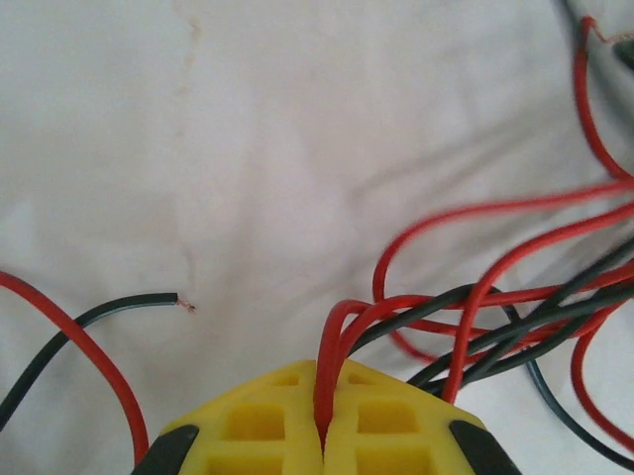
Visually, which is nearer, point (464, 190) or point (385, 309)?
point (385, 309)

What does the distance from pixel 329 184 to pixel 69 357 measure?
0.085 m

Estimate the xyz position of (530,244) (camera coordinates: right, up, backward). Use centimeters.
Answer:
(6.4, -0.2, -11.7)

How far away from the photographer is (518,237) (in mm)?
129

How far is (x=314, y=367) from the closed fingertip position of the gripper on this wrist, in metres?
0.010

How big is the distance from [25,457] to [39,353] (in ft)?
0.086

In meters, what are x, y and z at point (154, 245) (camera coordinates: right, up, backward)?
(-0.045, -0.002, -0.107)

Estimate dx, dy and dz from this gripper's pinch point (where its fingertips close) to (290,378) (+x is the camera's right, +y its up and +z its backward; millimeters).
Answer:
(-7, 5, 11)

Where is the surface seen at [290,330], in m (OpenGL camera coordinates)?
(-0.008, -0.027, -0.113)

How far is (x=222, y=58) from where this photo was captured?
11.3 cm

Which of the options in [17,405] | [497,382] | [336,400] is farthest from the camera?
[497,382]

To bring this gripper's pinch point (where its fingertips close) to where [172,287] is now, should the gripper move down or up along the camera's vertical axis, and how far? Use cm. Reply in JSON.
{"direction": "up", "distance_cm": 2.1}

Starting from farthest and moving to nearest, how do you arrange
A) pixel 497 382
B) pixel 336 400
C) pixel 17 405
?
pixel 497 382
pixel 17 405
pixel 336 400

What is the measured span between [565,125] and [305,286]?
10.7cm

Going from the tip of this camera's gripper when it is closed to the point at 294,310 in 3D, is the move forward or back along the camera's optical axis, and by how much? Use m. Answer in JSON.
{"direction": "forward", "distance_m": 0.020}

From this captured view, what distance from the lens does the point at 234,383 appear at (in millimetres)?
109

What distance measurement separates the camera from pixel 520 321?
110 millimetres

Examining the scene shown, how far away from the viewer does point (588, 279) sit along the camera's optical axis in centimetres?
11.6

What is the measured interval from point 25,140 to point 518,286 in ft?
0.499

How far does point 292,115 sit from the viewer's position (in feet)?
0.382

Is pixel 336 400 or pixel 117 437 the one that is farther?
pixel 117 437

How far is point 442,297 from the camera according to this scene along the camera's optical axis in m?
0.107

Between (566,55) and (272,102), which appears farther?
(566,55)

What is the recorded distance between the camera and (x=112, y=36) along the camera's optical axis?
0.108 meters

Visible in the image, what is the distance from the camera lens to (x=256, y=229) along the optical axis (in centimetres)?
11.3

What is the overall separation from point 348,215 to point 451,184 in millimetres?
36

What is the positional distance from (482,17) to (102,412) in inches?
6.62
